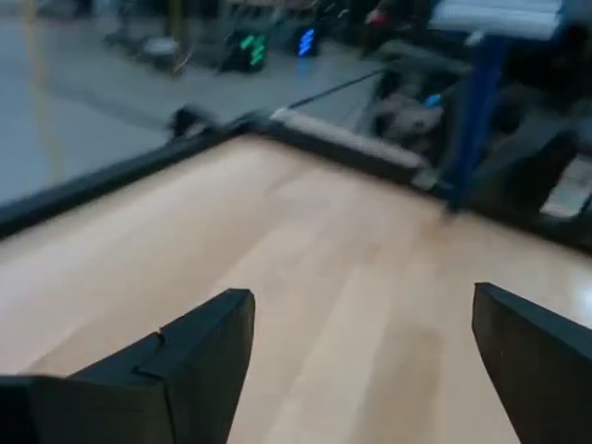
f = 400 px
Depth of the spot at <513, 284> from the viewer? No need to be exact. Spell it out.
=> Four hundred seventeen millimetres.
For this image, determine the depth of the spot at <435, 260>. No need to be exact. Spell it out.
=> Four hundred twenty-six millimetres.
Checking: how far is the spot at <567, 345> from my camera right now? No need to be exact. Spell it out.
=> Sixty-six millimetres.
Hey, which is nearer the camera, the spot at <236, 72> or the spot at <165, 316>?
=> The spot at <165, 316>.
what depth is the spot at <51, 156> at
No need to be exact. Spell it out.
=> Two thousand two hundred eight millimetres.
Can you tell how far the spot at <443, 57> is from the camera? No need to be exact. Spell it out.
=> One thousand nine millimetres.
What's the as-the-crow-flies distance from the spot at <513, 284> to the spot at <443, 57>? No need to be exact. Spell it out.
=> Seven hundred eighty-five millimetres.
